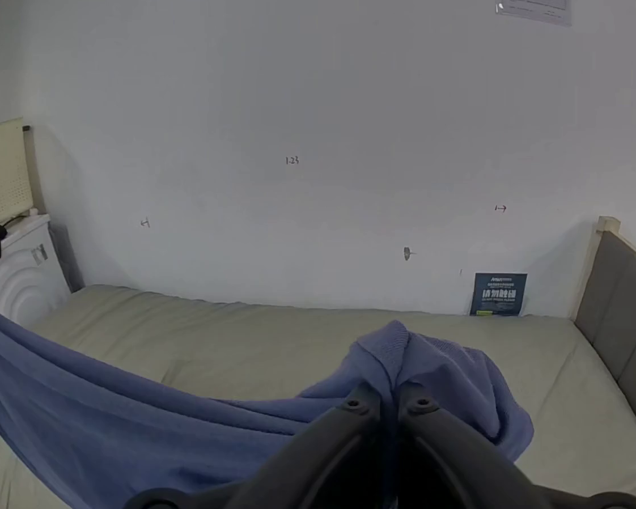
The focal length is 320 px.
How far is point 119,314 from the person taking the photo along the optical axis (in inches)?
42.82

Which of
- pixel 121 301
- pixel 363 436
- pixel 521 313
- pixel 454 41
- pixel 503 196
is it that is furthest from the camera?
pixel 121 301

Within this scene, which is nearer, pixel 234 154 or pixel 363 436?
pixel 363 436

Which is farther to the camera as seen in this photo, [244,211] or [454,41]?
[244,211]

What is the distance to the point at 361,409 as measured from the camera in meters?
0.09

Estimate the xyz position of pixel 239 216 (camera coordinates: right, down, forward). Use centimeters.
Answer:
(-26.2, -12.2, 105.3)

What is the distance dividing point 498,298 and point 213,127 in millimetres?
1076

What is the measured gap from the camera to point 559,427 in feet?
1.57

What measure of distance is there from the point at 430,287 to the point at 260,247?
57.6cm

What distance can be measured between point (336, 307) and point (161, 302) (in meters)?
0.67

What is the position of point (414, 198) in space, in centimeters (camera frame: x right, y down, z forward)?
(27.1, -16.3, 88.0)

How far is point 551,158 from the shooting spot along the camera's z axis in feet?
2.33

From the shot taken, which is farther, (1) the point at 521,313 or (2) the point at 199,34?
(1) the point at 521,313

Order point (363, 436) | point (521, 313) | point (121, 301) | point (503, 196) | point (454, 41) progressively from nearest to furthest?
point (363, 436)
point (454, 41)
point (503, 196)
point (521, 313)
point (121, 301)

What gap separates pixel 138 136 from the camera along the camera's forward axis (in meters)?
1.04

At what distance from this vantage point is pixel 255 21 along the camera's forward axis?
0.78 meters

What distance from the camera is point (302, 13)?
2.433 feet

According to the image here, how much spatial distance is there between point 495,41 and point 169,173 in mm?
1101

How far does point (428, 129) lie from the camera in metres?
0.79

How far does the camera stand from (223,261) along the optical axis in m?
1.15

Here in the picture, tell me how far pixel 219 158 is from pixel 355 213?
47.2cm

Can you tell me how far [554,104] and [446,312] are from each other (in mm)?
743

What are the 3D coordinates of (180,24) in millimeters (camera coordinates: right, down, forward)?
(-497, -728, 834)
